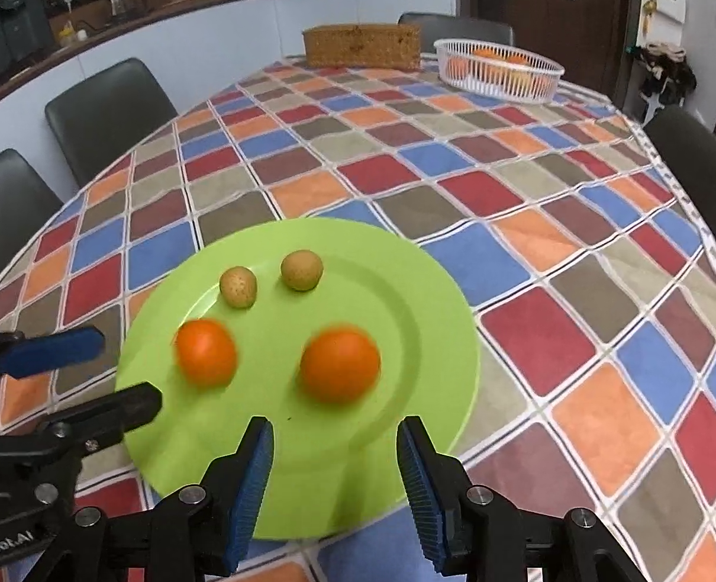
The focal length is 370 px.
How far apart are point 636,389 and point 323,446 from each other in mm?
213

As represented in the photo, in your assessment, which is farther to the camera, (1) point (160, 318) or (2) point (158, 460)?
(1) point (160, 318)

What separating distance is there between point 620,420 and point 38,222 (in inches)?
39.13

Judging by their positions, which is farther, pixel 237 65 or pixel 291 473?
pixel 237 65

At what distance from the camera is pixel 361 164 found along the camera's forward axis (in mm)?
381

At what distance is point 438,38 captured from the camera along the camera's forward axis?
2.934 ft

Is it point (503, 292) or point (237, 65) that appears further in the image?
point (237, 65)

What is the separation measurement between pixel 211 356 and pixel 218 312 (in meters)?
0.065

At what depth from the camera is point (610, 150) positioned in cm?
45.0

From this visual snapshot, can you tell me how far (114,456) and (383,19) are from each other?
1925mm

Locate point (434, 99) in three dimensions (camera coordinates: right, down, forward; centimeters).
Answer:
(13.0, -32.4, 54.6)

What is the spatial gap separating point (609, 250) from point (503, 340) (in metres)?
0.172

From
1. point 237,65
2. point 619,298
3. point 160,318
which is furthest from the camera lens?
point 237,65

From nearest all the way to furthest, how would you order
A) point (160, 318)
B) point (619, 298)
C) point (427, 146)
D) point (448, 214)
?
point (160, 318), point (619, 298), point (448, 214), point (427, 146)

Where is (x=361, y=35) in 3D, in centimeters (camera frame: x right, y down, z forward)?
(1.8, -56.5, 66.1)

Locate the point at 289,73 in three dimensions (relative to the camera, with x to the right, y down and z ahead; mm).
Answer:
(-147, -505, 726)

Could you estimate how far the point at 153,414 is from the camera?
0.123 metres

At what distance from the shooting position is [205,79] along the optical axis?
1.199 meters

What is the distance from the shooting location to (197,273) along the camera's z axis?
0.825 feet

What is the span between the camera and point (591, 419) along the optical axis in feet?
0.598

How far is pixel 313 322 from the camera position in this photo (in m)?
0.232

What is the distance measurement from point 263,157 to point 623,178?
1.572ft

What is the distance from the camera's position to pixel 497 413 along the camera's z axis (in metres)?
0.190
